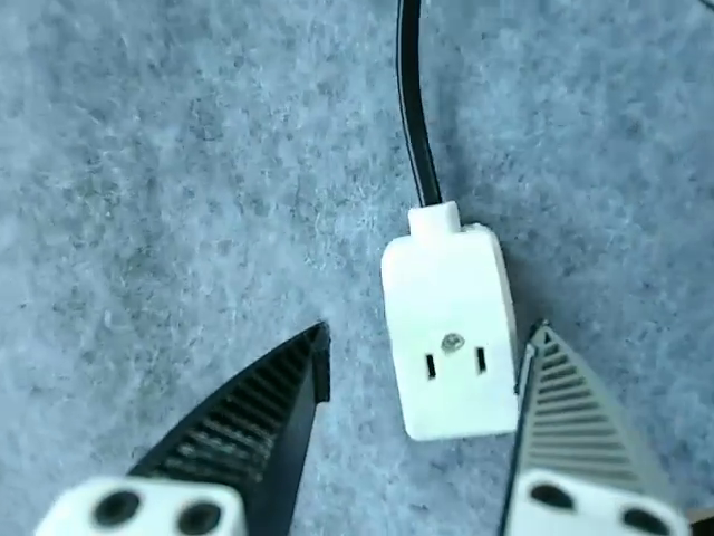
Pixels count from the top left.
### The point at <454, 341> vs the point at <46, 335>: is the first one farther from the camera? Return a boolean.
false

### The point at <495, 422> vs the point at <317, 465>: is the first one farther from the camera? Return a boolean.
false

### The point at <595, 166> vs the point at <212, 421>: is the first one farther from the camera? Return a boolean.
true

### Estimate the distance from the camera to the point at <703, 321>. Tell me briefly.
Its depth is about 12.6 cm.

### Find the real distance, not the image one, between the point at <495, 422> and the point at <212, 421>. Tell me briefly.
I'd say 6.7 cm.

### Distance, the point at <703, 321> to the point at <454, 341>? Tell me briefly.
Best guess: 6.4 cm.

